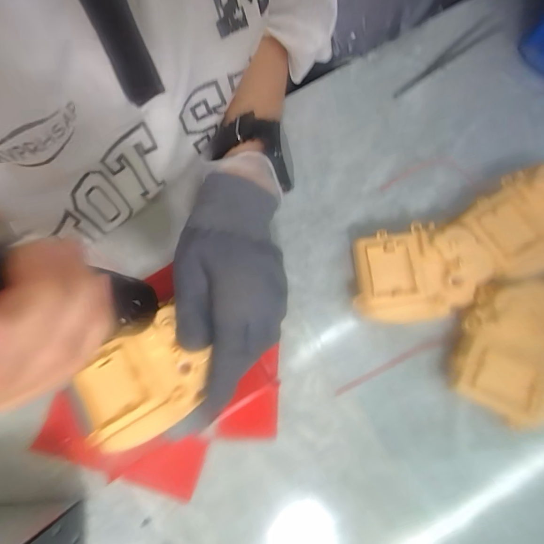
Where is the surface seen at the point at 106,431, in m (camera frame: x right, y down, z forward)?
(-0.105, 0.101, 0.211)

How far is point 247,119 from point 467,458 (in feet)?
0.99

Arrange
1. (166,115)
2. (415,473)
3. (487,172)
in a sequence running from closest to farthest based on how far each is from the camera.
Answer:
(166,115)
(415,473)
(487,172)

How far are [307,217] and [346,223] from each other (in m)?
0.04

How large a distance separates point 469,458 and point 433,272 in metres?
0.15

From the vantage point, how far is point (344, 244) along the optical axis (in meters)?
0.29

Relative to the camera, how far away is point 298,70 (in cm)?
29.6

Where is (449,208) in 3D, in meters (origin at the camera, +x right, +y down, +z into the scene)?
(0.155, -0.055, 0.290)

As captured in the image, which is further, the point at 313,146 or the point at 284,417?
the point at 313,146

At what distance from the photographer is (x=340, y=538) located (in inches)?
9.69

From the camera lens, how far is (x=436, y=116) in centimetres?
32.5

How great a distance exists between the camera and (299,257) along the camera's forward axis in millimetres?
296

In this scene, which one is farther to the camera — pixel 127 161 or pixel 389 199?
pixel 389 199

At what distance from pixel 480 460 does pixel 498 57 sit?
377mm

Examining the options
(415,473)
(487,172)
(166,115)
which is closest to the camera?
(166,115)

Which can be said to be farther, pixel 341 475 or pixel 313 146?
pixel 313 146

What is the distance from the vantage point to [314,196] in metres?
0.30

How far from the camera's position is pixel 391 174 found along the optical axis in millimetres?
312

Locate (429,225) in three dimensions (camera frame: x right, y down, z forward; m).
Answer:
(0.126, -0.038, 0.267)

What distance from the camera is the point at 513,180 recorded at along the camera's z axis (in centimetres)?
28.1

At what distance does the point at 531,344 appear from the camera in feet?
0.81

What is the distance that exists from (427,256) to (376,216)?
61mm

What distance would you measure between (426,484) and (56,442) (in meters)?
0.29
